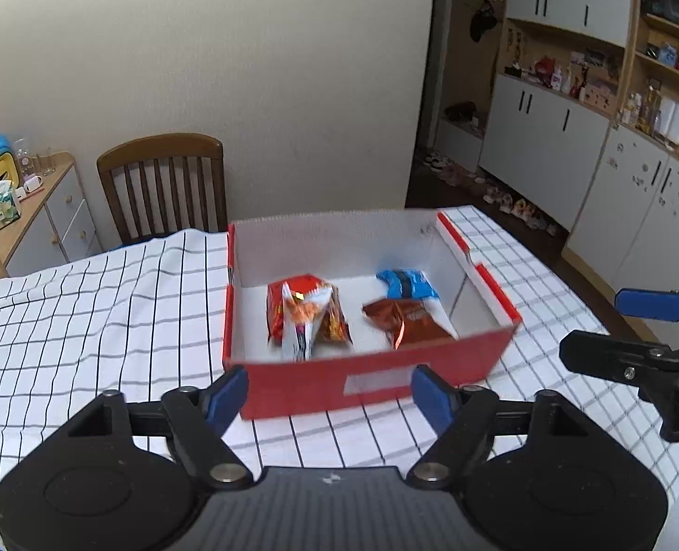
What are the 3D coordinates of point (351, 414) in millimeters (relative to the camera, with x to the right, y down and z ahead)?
(13, 142, 335)

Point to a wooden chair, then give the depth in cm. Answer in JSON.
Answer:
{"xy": [163, 184], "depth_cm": 104.1}

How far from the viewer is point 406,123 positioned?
1264 millimetres

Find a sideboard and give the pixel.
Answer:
(34,202)

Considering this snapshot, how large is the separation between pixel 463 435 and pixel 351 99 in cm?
125.1

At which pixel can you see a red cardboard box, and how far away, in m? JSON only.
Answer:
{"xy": [371, 387], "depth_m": 0.311}

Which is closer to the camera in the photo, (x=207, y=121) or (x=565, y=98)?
(x=207, y=121)

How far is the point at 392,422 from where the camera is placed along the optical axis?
330mm

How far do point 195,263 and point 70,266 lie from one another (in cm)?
25.0

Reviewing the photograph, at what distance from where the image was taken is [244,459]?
0.940 feet

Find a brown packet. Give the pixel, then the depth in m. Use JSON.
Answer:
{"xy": [408, 324], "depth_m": 0.362}

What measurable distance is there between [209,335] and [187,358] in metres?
0.042

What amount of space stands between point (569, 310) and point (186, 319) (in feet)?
1.904

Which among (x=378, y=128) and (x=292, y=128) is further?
(x=378, y=128)

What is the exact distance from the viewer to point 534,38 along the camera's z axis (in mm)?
1839

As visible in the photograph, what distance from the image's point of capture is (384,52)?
1.041 meters

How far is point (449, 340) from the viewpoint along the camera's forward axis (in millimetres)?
283

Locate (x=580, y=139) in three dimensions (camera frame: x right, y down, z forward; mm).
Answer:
(1449, -831, 1588)

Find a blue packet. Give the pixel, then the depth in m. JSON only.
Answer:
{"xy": [406, 283], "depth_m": 0.434}

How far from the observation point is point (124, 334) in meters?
0.382

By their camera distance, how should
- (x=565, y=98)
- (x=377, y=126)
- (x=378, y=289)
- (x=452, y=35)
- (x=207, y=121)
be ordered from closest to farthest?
(x=378, y=289), (x=207, y=121), (x=377, y=126), (x=565, y=98), (x=452, y=35)

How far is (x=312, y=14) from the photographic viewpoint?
0.873 meters

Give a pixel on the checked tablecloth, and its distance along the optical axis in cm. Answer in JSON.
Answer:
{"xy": [80, 304], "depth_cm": 41.3}
